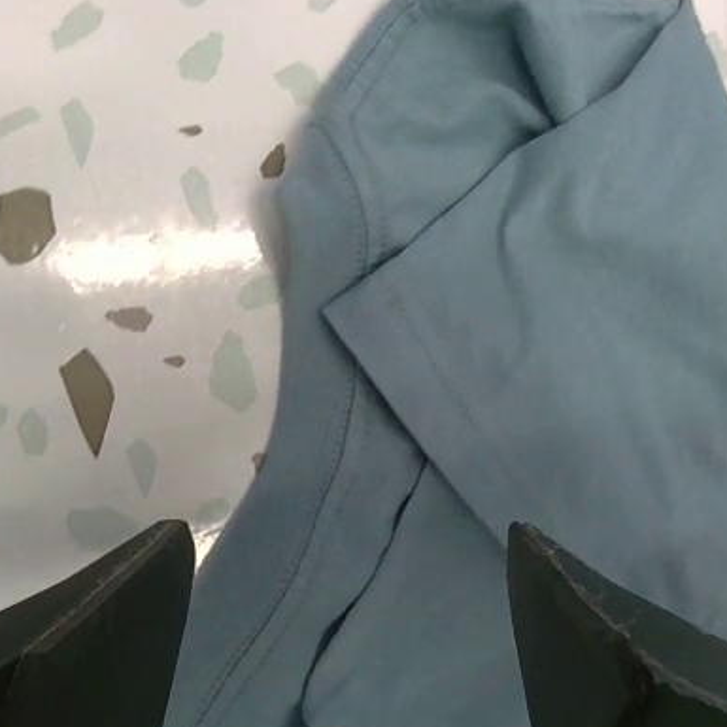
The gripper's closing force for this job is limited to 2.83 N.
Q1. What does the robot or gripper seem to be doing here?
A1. It seems to be handling or folding a garment laid on a surface.

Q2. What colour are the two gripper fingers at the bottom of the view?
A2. The gripper fingers are black.

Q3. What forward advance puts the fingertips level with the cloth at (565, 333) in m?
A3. 0.109 m

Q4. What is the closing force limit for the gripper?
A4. 2.83 N

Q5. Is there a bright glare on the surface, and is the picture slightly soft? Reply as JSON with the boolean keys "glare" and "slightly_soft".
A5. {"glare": true, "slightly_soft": true}

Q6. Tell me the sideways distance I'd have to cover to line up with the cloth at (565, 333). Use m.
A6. right 0.070 m

